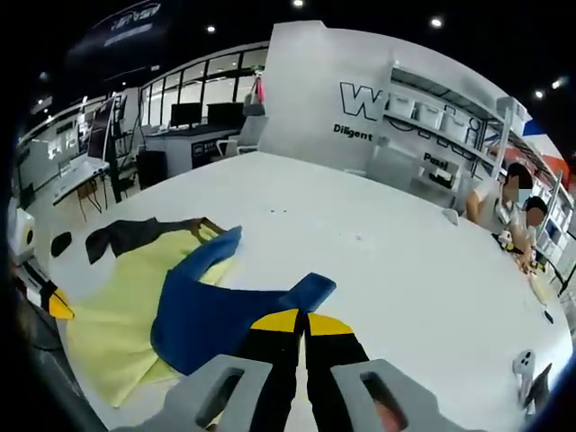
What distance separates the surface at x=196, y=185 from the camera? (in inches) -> 22.5 inches
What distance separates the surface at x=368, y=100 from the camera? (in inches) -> 78.2 inches
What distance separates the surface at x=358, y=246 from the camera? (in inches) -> 16.4 inches
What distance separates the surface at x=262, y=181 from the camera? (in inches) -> 26.2 inches
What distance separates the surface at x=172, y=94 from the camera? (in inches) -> 135.6 inches
